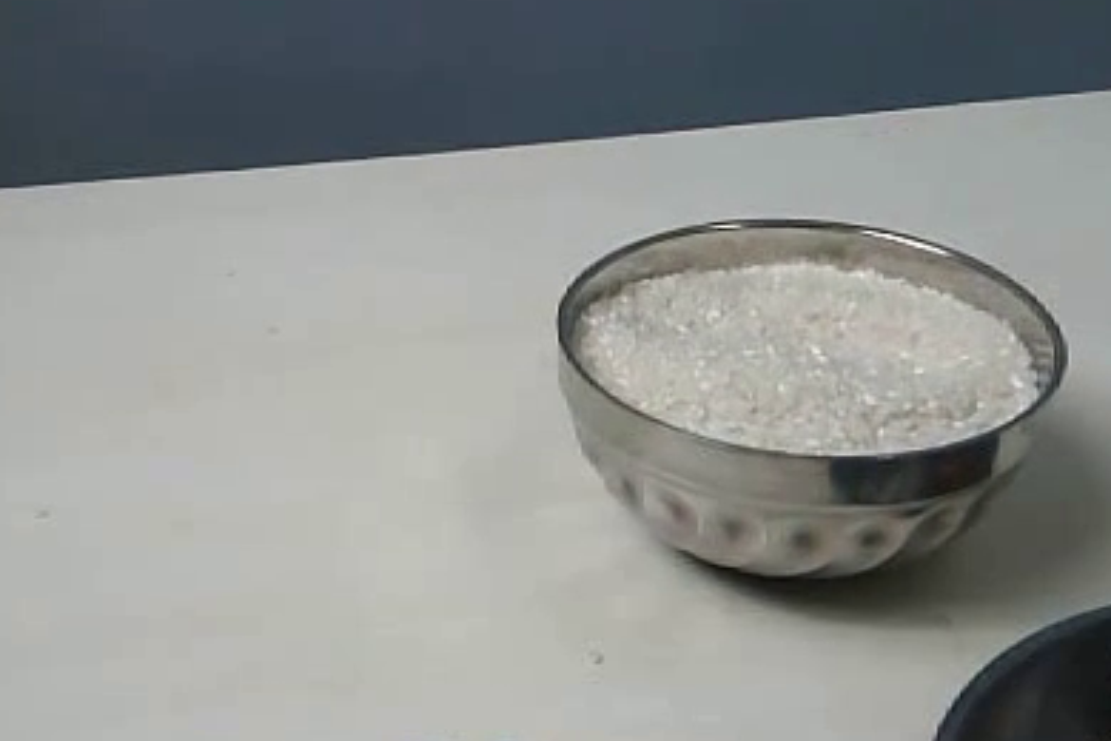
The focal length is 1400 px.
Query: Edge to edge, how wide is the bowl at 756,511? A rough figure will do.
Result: about 13 cm
